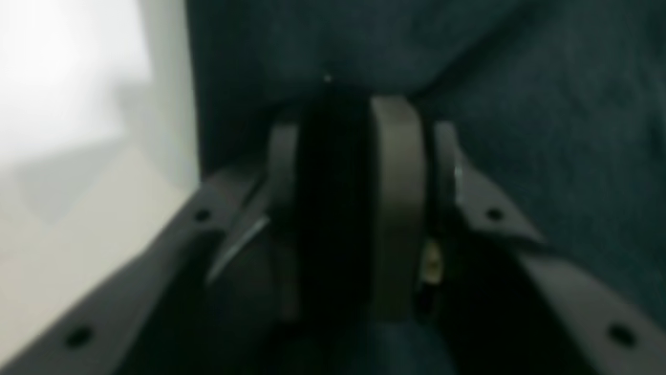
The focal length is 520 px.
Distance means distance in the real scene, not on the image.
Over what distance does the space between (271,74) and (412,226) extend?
0.044 meters

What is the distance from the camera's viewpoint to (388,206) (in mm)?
90

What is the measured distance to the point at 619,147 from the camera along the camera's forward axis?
0.493 ft

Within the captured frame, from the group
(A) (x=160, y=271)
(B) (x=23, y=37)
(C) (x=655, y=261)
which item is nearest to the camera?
(A) (x=160, y=271)

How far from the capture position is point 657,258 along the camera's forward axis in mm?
159

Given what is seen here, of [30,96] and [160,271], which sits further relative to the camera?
[30,96]

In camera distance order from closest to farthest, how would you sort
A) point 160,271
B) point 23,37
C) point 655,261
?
1. point 160,271
2. point 23,37
3. point 655,261

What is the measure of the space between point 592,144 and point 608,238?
0.093 ft

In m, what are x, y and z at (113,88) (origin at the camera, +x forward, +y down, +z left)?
(0.114, -0.022, 0.048)

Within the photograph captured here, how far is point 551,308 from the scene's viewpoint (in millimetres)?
64

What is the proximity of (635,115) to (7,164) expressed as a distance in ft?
0.545

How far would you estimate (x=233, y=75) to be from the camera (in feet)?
0.353

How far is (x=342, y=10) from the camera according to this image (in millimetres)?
113

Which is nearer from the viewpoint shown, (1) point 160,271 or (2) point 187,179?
(1) point 160,271

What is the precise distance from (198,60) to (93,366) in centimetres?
7.0

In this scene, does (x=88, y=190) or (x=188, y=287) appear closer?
(x=188, y=287)

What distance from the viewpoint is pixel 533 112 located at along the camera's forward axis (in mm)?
135

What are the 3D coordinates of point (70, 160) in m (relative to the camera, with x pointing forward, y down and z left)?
(0.111, -0.006, 0.055)

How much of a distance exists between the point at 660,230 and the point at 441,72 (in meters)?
0.093

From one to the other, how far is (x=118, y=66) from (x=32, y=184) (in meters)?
0.030

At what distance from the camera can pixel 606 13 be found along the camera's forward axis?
0.149 metres

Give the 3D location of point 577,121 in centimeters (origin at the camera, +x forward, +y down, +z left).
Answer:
(14.3, -1.9, -6.9)

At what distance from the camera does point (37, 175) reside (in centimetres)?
10.9
